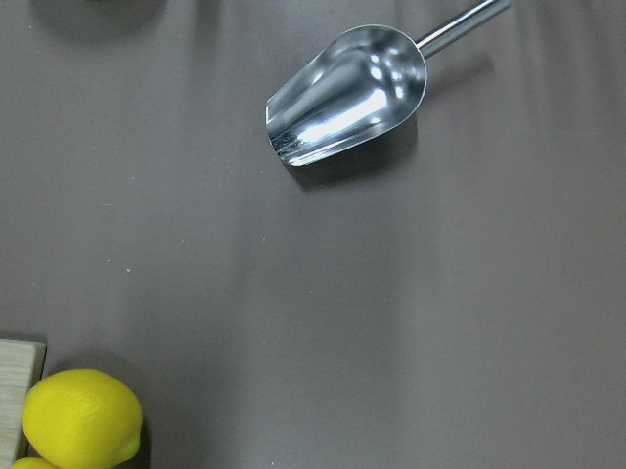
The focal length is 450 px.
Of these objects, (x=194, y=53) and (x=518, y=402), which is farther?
(x=194, y=53)

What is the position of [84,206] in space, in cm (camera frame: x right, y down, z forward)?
(-20.5, -2.4, 40.4)

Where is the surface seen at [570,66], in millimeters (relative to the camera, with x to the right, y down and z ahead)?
(253, -164, 445)

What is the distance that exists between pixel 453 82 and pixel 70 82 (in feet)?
1.20

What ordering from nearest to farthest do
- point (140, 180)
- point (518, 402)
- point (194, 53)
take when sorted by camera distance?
point (518, 402) → point (140, 180) → point (194, 53)

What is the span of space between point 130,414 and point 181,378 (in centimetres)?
5.4

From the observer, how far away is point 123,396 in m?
0.33

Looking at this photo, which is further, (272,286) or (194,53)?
(194,53)

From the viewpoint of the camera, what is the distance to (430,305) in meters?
0.39

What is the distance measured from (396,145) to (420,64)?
7.3 centimetres

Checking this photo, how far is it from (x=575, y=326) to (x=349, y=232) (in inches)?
8.38

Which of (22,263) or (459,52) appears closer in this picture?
(22,263)

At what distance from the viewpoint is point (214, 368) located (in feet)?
1.24

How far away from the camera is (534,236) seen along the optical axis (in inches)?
16.09

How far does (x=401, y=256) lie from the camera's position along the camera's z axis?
0.40m

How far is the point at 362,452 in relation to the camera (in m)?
0.37

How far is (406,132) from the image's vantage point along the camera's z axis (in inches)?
16.78

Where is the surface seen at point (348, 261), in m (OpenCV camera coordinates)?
(0.030, 0.025, 0.400)

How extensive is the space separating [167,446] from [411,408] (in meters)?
0.20

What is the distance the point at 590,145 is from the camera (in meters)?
0.43

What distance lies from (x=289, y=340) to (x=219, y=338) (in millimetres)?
59

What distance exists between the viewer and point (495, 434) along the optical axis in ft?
1.22

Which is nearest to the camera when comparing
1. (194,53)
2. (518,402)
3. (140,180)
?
(518,402)
